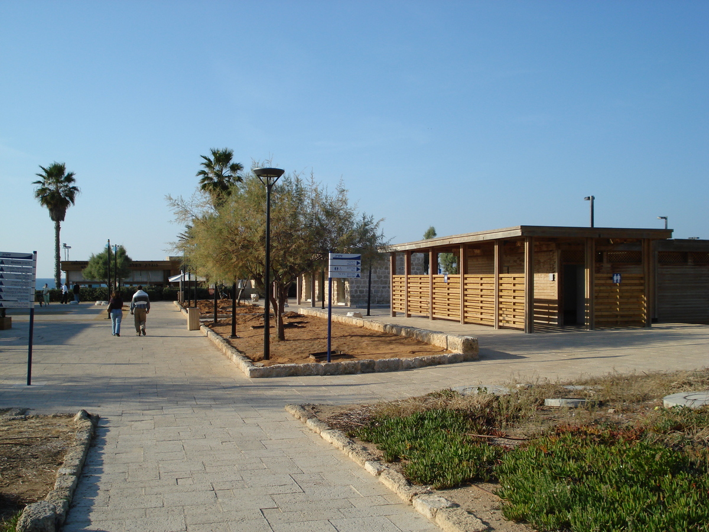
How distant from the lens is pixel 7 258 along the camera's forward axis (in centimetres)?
1021

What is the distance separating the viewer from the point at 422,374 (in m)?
10.4

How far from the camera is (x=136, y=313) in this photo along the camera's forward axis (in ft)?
60.8

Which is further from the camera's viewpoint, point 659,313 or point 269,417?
point 659,313

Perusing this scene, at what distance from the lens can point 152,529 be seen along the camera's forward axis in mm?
3807

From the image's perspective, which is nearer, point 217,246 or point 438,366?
point 438,366

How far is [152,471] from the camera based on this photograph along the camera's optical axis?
5.12 metres

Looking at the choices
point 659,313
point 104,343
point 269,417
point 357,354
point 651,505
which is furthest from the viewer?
point 659,313

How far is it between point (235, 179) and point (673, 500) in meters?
28.6

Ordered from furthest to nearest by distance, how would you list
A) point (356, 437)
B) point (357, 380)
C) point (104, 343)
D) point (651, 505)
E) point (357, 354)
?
point (104, 343), point (357, 354), point (357, 380), point (356, 437), point (651, 505)

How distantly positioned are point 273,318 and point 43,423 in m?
15.9

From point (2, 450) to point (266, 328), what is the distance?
6.71m

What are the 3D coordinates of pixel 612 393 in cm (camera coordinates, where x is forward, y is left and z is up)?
(711, -321, -158)

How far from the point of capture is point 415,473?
15.2 feet

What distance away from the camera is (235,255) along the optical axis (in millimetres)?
14203

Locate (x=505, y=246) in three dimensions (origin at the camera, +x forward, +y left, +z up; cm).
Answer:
(2109, -557, 71)

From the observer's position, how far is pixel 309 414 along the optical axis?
7160 millimetres

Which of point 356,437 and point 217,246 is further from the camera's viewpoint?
point 217,246

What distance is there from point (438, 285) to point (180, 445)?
653 inches

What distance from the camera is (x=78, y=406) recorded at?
8039 millimetres

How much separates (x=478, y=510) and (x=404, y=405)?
119 inches

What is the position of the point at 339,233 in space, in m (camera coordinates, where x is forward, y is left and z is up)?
(15.09, 0.40, 0.87)

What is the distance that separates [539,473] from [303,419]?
3447mm
